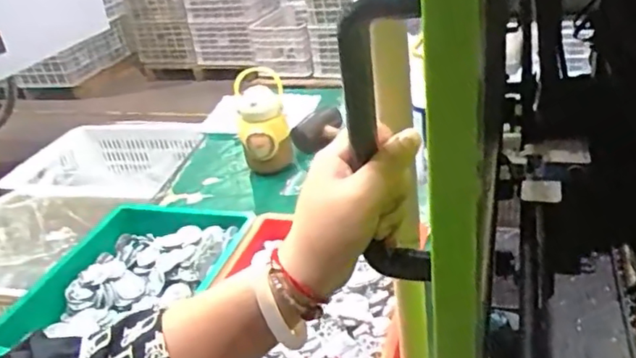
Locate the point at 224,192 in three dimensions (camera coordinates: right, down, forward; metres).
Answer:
(-0.190, 0.027, 1.191)

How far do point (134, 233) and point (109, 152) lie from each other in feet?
3.229

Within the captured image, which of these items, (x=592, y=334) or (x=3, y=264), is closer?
(x=592, y=334)

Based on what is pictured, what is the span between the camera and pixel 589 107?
1044mm

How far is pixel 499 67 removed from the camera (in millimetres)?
1103

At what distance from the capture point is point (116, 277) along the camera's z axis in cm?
91.9

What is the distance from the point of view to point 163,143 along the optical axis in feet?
5.983

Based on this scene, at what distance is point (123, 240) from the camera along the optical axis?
1.017m

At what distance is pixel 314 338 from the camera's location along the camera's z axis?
758 millimetres

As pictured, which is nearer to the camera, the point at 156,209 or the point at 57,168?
the point at 156,209

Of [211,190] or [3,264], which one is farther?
[3,264]

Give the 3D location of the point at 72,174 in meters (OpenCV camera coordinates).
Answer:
(-0.745, -0.014, 1.770)

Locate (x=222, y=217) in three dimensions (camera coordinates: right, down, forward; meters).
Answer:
(-0.159, 0.064, 0.964)

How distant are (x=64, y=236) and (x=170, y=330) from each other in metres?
1.240

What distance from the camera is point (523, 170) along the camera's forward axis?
740 millimetres

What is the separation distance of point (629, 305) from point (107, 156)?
1633mm

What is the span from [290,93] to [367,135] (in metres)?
1.257

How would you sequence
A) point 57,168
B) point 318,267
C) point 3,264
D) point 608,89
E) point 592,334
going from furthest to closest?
point 57,168
point 3,264
point 608,89
point 592,334
point 318,267

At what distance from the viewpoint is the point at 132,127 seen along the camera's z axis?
73.39 inches

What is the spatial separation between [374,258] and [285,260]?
0.208 feet

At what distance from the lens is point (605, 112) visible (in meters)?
1.019

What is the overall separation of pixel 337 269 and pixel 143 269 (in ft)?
2.077

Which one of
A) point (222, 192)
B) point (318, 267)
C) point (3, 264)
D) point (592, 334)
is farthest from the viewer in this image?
point (3, 264)
